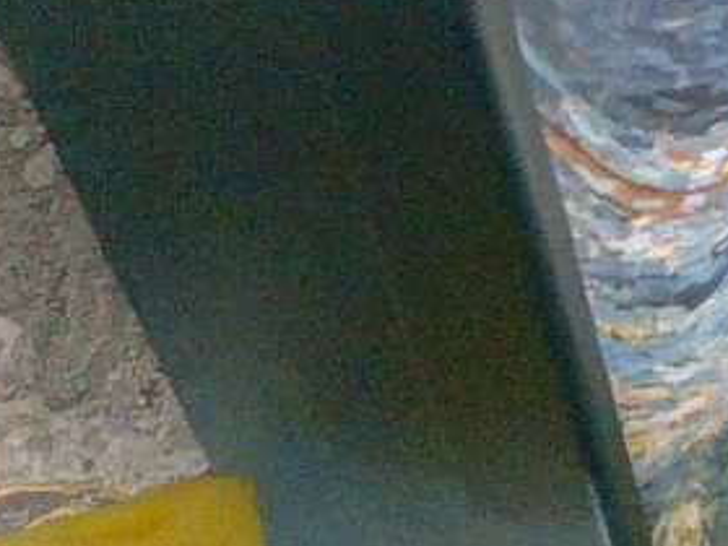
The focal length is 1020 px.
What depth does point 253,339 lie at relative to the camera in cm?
10.0

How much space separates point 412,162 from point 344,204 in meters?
0.010

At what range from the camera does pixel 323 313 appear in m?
0.084

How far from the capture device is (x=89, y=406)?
127 mm

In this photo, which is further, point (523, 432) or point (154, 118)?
point (154, 118)

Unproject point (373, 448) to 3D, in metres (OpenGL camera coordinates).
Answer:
(0.001, -0.015, -0.092)

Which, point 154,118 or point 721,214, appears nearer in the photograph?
point 721,214

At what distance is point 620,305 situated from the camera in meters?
0.064

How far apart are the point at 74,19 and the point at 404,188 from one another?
0.144ft

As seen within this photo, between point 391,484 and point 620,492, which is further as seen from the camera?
point 391,484

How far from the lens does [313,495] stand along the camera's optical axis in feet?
0.363

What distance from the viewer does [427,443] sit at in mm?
82

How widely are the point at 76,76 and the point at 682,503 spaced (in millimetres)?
67

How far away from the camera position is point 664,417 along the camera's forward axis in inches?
2.72

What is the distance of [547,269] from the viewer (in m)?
0.059

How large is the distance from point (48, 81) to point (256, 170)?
3.7 cm

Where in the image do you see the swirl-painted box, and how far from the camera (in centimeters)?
[326, 126], 6.8 centimeters

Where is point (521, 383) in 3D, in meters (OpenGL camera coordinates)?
(0.010, -0.007, -0.067)
